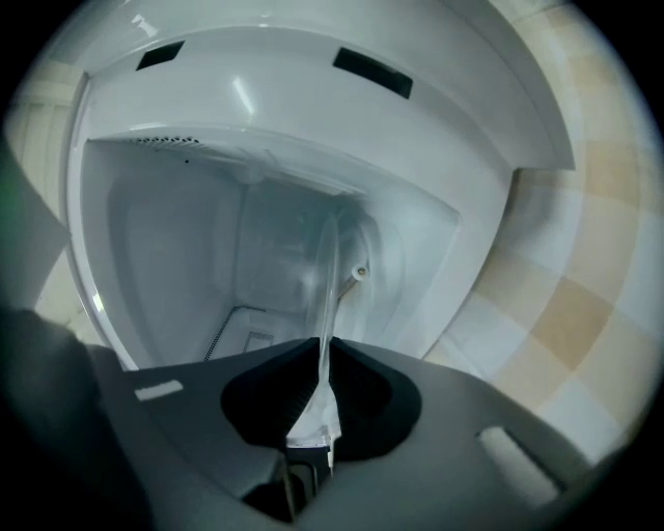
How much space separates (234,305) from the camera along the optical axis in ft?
1.060

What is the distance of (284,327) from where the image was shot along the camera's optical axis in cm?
34.0

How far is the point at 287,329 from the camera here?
0.338 m

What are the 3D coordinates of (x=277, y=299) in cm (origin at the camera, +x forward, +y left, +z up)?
(35.5, 12.4, -8.4)

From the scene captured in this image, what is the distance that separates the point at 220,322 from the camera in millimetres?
265

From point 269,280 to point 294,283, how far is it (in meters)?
0.057

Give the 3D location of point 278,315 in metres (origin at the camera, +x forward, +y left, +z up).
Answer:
(0.355, 0.123, -0.125)

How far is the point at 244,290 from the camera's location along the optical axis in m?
0.325

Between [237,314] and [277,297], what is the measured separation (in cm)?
10.1

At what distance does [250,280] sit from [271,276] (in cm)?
4.7

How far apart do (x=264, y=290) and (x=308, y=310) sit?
11.4 centimetres

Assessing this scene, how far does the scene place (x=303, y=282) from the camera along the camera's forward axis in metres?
0.352

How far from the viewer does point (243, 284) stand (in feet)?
1.049

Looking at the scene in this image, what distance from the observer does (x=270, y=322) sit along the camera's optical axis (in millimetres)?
341

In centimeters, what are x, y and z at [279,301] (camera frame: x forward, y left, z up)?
(35.7, 11.9, -8.9)

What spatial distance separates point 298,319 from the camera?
358 millimetres
